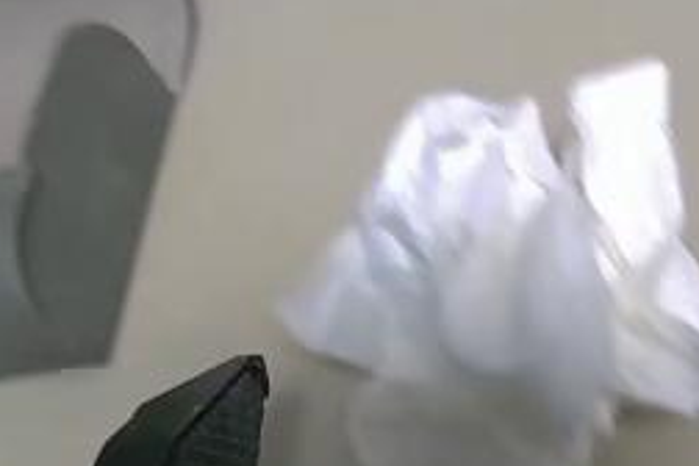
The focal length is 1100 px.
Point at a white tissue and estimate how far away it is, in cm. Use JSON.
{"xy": [514, 295], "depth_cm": 13.1}
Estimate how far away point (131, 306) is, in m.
0.172
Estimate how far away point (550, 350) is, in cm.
13.0
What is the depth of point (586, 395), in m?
0.131
